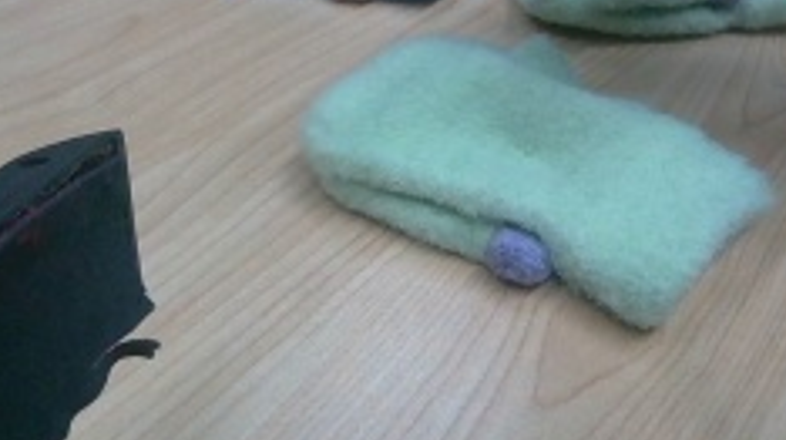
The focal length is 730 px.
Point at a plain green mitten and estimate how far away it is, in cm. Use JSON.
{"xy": [559, 183], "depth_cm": 17.8}
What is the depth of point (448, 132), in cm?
19.2
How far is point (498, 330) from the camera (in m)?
0.165
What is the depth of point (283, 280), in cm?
17.8
